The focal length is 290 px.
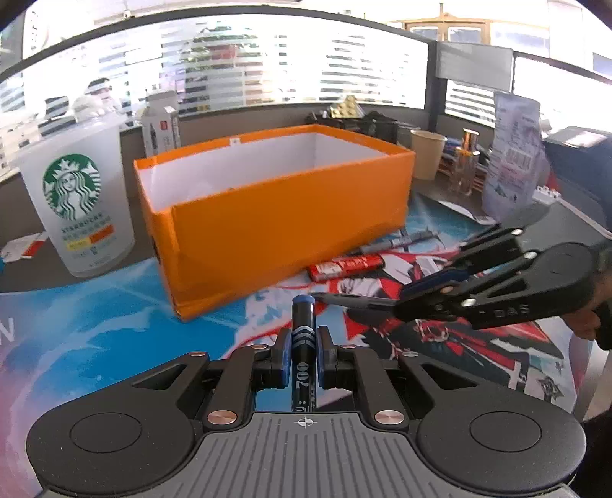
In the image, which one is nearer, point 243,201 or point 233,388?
point 233,388

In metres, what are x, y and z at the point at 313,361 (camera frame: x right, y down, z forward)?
(0.003, 0.041, 0.117)

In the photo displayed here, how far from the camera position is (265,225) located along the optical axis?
22.6cm

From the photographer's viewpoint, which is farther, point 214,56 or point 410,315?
point 214,56

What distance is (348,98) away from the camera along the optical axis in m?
0.559

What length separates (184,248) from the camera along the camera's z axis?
194mm

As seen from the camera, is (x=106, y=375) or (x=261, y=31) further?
(x=261, y=31)

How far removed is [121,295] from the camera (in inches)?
9.92

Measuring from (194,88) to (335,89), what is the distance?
303mm

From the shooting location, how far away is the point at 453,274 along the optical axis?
0.194 m

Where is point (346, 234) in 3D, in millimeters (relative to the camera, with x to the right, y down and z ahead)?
(41, -31, 291)

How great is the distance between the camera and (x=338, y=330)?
0.742 ft

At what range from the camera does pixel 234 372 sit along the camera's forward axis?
0.263ft

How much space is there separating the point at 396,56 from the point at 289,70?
0.298m

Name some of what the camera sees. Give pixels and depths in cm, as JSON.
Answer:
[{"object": "orange box", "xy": [290, 218], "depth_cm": 23.7}, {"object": "paper cup", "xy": [428, 153], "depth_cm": 49.5}, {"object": "blue-capped black marker", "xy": [303, 326], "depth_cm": 12.7}, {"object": "printed pouch", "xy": [513, 153], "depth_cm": 33.4}]

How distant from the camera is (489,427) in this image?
0.049 metres

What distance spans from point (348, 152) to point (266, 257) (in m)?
0.239

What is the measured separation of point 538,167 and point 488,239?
10.13 inches
